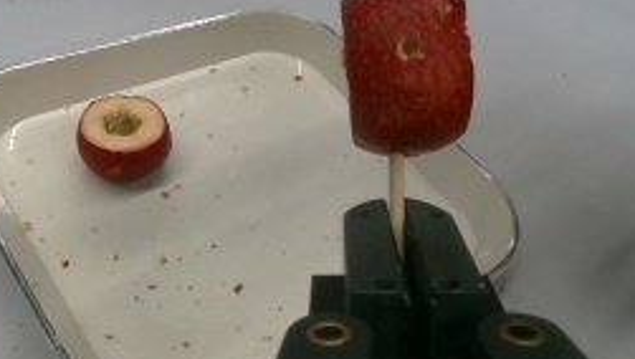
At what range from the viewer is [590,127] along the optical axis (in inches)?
10.58

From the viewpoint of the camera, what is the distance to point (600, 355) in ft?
0.59

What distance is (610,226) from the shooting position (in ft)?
0.74

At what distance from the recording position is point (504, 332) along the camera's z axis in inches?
2.68

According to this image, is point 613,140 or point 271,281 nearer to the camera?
point 271,281

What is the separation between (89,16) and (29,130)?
0.07 metres

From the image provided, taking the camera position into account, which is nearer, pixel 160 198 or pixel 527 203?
pixel 160 198

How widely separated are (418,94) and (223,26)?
16.5cm

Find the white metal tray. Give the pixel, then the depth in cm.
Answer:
(34, 279), 15.3 cm

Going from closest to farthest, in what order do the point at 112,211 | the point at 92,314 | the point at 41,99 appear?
the point at 92,314 < the point at 112,211 < the point at 41,99

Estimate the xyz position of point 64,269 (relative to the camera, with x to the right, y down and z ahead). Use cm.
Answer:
(-7.5, 2.7, 16.3)

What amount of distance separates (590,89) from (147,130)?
0.23 metres

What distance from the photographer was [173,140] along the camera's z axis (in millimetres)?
205

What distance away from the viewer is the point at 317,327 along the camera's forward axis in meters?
0.07

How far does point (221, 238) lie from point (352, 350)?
119 millimetres

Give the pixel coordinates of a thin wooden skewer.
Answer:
[395, 183]

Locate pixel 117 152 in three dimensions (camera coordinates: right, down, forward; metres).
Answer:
(-0.062, -0.008, 0.174)

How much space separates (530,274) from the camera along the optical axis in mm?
200

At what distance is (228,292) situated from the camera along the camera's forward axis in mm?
168
